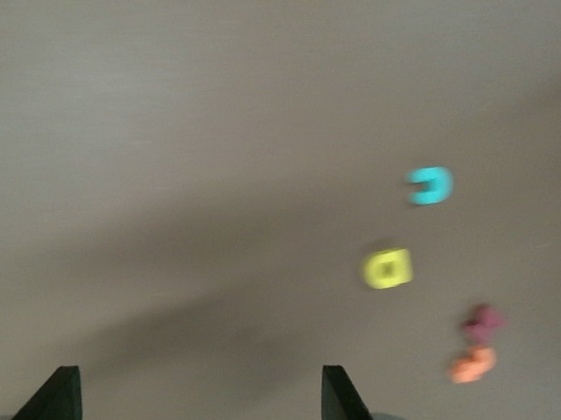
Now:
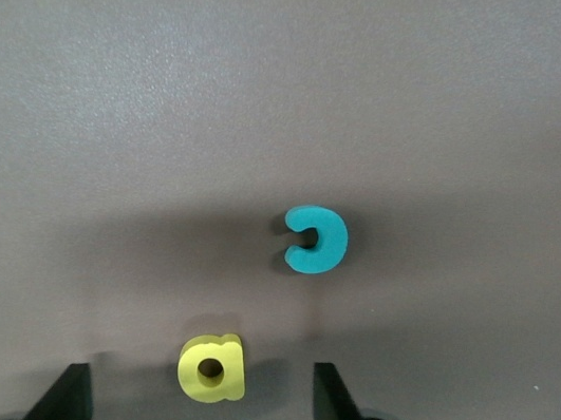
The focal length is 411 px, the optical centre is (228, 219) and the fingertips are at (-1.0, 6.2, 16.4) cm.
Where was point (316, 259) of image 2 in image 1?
[432, 195]
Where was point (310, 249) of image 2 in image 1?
[427, 191]
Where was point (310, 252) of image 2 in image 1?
[428, 192]
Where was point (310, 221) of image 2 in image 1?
[425, 176]
